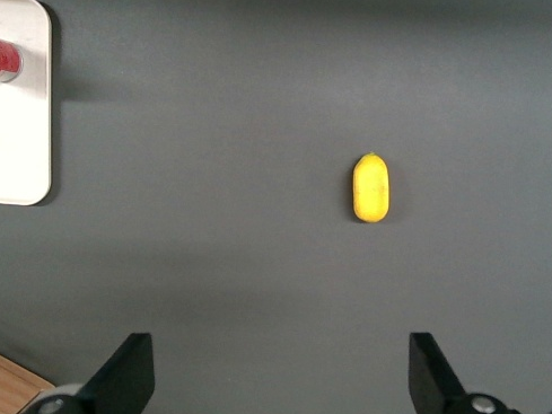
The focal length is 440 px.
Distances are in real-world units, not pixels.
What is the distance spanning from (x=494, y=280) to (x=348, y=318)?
0.210 metres

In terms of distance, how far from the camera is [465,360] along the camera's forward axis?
1.987 ft

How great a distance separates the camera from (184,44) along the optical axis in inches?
21.87

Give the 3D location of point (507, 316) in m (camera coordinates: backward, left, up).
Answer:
(-0.592, -0.324, -0.154)

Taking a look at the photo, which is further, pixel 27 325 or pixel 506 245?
pixel 27 325

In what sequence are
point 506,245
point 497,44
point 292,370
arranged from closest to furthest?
point 497,44, point 506,245, point 292,370

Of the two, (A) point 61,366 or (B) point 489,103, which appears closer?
(B) point 489,103

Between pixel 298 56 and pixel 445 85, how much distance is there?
0.636 ft

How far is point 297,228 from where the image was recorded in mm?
586

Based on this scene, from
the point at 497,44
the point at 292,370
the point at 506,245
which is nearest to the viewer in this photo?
the point at 497,44

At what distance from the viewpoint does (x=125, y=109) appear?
573 millimetres

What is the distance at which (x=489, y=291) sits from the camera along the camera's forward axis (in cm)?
58.8

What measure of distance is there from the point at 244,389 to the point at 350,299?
0.200m

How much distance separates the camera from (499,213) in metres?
0.569

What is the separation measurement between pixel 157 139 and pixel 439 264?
16.31 inches

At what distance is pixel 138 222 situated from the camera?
1.959ft

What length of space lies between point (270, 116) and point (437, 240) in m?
0.280

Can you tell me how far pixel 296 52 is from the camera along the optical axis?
0.550 meters

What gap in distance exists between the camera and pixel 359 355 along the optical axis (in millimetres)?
612

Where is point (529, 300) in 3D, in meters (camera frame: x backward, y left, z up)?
(-0.587, -0.355, -0.131)

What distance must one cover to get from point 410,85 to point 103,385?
527mm

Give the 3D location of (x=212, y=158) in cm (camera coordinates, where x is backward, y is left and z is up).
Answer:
(-57.7, 8.2, 6.4)
